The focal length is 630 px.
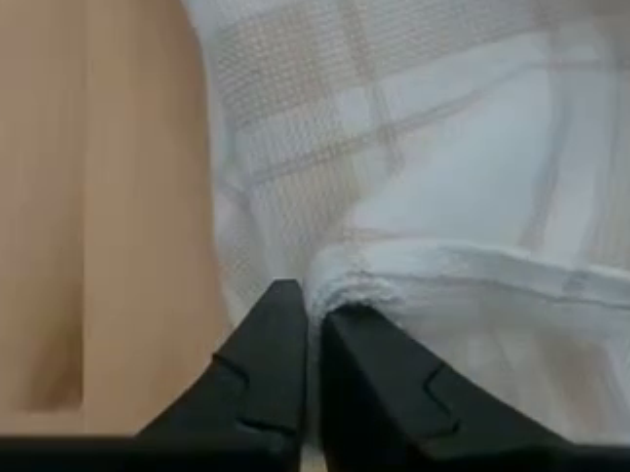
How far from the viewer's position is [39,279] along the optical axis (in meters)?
0.17

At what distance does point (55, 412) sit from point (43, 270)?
3.8 centimetres

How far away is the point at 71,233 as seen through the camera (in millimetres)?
169

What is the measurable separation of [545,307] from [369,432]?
0.09 meters

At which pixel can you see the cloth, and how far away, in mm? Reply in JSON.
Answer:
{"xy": [504, 94], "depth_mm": 162}

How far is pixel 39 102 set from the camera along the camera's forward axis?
17.4 centimetres

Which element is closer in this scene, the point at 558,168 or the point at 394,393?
the point at 394,393

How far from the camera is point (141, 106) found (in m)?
0.17

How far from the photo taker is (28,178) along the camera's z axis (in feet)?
0.56

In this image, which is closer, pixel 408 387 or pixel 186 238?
pixel 408 387

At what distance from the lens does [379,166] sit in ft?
0.49

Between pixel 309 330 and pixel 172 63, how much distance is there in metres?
0.11

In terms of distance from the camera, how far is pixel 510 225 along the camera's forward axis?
0.494 feet

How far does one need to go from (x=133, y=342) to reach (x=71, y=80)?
77 mm

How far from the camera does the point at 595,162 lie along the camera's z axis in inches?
6.39

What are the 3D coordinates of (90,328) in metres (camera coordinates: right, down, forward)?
(-0.060, 0.025, 0.165)

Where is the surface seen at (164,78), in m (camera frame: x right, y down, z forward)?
(-0.043, -0.044, 0.173)
